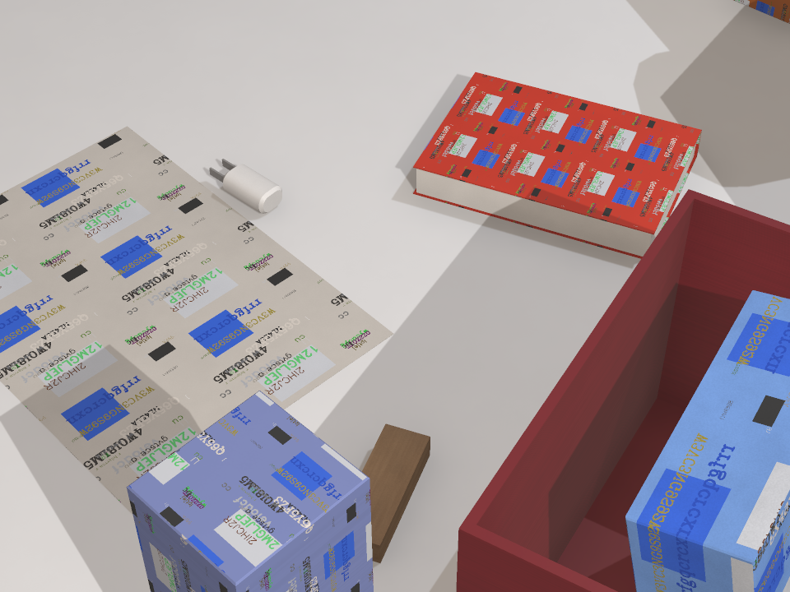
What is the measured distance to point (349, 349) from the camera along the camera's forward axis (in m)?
0.941

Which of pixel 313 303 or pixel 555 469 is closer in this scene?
pixel 555 469

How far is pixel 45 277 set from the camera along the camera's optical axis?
990mm

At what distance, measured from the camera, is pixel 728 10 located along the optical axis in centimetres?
120.4

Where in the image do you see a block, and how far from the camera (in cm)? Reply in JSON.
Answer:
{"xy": [393, 480], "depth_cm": 84.5}

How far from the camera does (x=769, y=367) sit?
70.7 centimetres

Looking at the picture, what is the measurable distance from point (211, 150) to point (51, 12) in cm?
23.4

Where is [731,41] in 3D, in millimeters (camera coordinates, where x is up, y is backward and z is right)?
(206, -1174, 273)

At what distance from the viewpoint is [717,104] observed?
111.7 cm

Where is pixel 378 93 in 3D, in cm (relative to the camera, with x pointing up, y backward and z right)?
(15.8, -113.0, -1.2)

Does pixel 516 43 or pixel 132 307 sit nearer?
pixel 132 307

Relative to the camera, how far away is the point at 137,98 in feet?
3.701

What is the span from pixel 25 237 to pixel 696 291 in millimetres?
472

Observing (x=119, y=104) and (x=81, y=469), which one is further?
(x=119, y=104)

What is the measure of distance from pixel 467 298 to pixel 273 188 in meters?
0.164

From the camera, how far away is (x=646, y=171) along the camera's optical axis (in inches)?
40.27

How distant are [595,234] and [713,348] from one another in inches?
6.85

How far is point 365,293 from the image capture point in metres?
0.977
